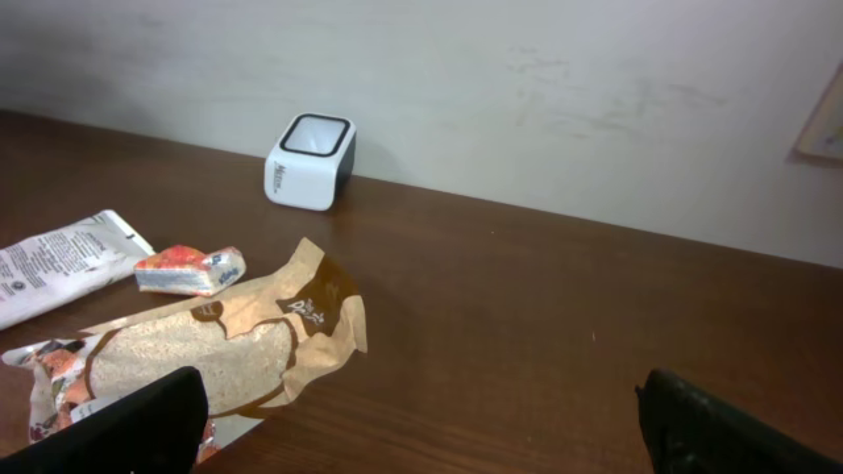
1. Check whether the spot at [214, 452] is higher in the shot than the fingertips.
No.
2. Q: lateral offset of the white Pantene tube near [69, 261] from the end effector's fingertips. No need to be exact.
Left: 29 centimetres.
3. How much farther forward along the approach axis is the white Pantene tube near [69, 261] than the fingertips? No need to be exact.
23 centimetres.
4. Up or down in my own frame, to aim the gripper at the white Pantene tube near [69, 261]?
Down.
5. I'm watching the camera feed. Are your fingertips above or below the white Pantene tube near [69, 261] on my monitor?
Below.
